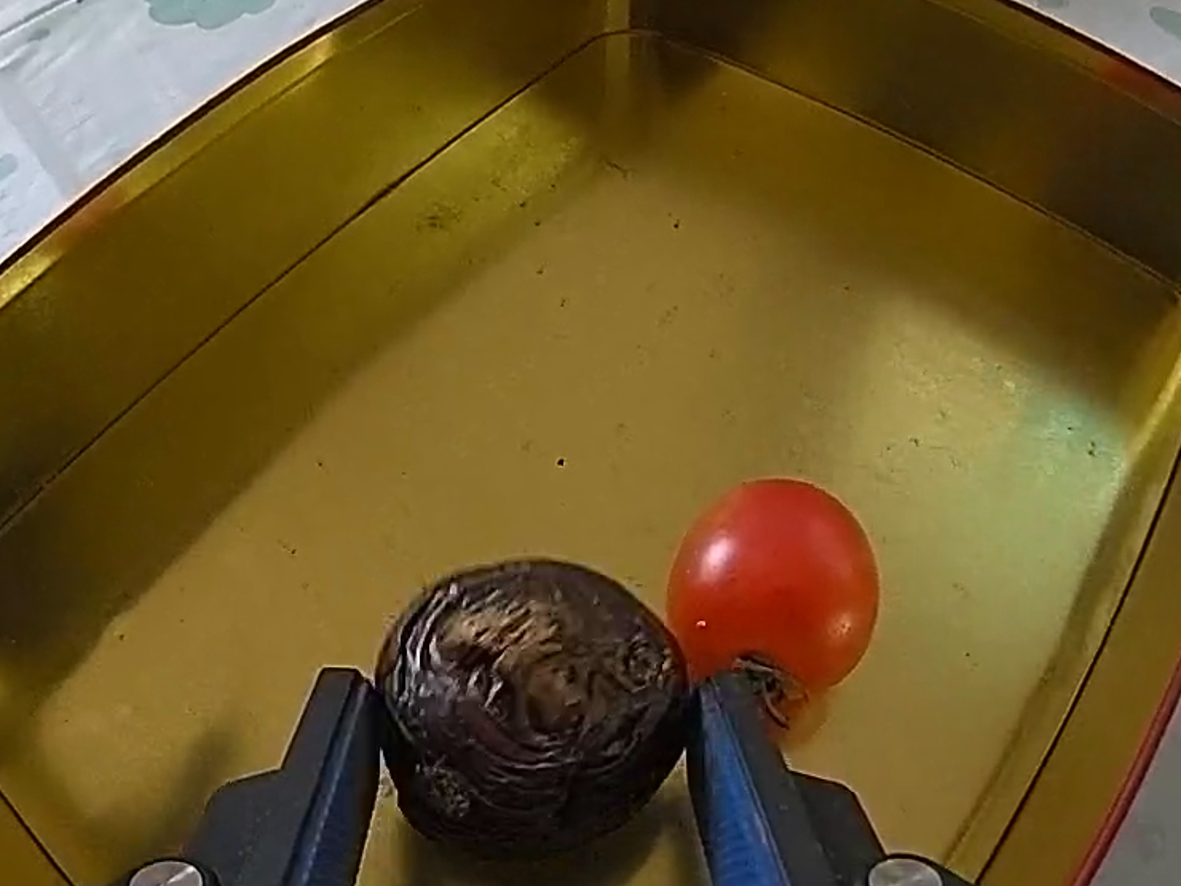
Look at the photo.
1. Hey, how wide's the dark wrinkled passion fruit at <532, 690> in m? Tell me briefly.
Probably around 0.03 metres.
